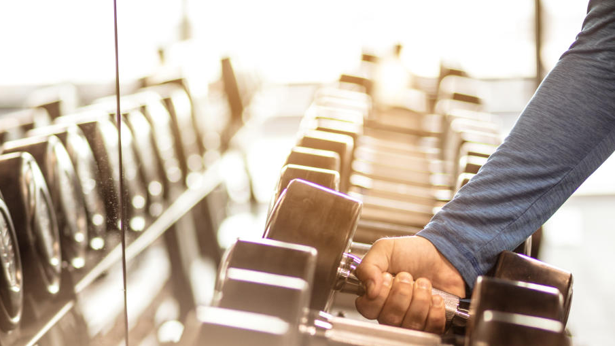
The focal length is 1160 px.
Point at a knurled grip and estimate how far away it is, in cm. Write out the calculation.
Pixel: (359, 288)
Edges: (337, 272), (467, 314)
Size in pixels = sqrt((467 - 337)**2 + (314 - 272)**2) = 137 px
True size ~ 12.5 cm
Depth = focal length * true size / size in pixels = 1160 * 12.5 / 137 = 105.8 cm
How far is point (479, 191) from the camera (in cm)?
109.2
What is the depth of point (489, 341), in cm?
86.4
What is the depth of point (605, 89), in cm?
106.5
